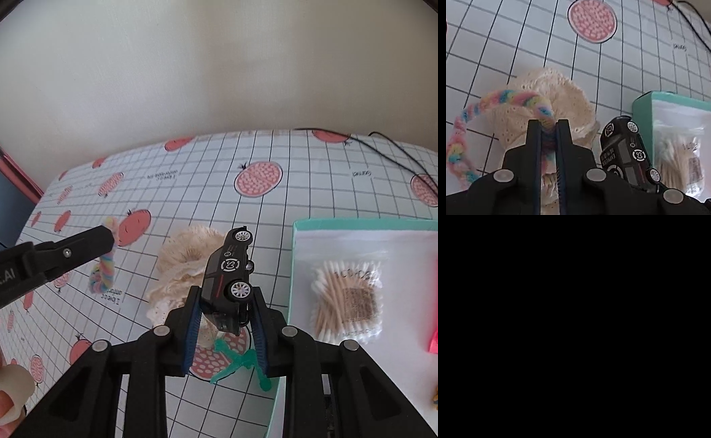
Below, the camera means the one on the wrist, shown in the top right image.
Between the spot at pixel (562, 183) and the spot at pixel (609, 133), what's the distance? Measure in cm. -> A straight line from the spot at pixel (562, 183) to the spot at pixel (609, 133) would be 11.7 centimetres long.
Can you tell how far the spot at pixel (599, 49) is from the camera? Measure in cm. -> From where the picture was taken, the spot at pixel (599, 49) is about 26.8 centimetres away.
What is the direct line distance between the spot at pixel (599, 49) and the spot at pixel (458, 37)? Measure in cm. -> Between the spot at pixel (599, 49) and the spot at pixel (458, 37), the distance is 14.8 centimetres.
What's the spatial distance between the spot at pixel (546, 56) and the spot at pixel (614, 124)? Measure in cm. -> In the real scene, the spot at pixel (546, 56) and the spot at pixel (614, 124) are separated by 9.5 centimetres, point to point.
